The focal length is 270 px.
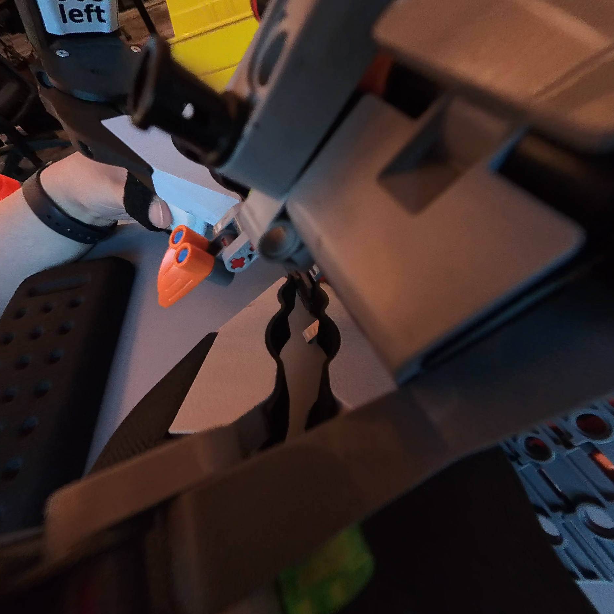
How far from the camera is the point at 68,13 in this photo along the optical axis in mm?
140

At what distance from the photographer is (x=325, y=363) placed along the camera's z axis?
3.33 inches

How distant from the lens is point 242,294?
7.77 inches

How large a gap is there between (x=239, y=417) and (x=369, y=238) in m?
0.053

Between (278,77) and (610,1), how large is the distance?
38mm

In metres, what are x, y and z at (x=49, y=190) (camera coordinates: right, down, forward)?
(-0.193, -0.088, 0.198)

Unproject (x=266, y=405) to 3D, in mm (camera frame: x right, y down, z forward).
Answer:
(-11, 26, 70)

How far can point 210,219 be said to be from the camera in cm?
13.8

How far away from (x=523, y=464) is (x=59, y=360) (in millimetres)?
254

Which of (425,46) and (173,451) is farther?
(173,451)

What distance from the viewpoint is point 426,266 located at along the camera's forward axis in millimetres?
40

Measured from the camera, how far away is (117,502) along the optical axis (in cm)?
5.2

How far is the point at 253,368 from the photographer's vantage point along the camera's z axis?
0.082m

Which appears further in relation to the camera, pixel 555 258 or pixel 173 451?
pixel 173 451

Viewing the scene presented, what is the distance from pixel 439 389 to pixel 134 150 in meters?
0.165

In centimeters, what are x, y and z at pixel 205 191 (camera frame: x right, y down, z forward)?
(-5.1, -5.8, 13.3)

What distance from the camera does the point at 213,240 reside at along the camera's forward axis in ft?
0.441

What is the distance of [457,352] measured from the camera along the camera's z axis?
39 mm

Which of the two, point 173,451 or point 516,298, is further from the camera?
point 173,451

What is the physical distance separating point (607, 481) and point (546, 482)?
0.050 ft

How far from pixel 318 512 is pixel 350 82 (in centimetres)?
7.6
